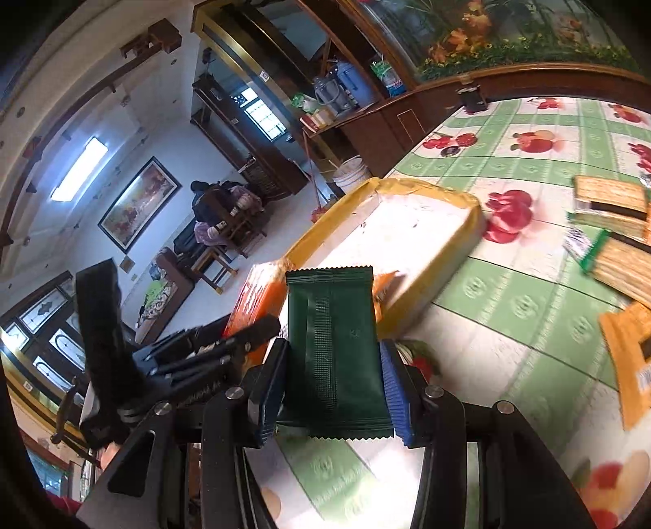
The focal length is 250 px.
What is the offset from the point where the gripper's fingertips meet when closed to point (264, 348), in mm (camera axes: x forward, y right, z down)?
(58, -54, 17)

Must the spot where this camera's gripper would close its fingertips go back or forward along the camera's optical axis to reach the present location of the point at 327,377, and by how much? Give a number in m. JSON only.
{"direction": "back", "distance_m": 0.021}

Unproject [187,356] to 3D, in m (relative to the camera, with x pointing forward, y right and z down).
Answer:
(0.190, -0.129, 0.068)

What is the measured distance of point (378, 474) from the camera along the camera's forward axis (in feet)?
0.44

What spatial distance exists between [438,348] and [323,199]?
2.65 m

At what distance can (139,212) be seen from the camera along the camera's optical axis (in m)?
3.75

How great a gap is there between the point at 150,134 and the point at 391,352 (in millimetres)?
5681

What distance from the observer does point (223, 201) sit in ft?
9.47

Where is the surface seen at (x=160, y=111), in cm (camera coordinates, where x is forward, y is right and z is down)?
(286.5, -302.7, -297.5)

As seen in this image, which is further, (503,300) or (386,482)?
(503,300)

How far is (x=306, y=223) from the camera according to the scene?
8.551ft

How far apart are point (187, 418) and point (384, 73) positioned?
162.9cm

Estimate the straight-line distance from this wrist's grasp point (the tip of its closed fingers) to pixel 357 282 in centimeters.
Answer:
3.9

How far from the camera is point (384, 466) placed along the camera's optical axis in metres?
0.14

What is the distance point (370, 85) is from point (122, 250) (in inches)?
201.13

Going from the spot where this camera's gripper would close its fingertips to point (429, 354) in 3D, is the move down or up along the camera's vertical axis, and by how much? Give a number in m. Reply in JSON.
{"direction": "down", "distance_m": 0.020}

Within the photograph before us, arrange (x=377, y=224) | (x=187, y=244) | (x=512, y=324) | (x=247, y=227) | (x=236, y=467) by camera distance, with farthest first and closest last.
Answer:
1. (x=187, y=244)
2. (x=247, y=227)
3. (x=377, y=224)
4. (x=512, y=324)
5. (x=236, y=467)

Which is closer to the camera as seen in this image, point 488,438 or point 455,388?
point 488,438

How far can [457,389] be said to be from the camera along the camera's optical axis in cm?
14.6

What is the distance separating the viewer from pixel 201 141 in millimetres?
4026

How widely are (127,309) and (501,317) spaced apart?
220.97 inches

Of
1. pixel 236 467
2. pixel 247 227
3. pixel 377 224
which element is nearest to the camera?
pixel 236 467

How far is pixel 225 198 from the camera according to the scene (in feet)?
9.49

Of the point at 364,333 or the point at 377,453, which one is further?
the point at 377,453

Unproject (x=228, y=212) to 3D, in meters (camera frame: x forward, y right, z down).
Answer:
(2.894, -1.315, -0.862)

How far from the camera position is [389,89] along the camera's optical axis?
3.739 ft

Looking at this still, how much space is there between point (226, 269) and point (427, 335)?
3.35 metres
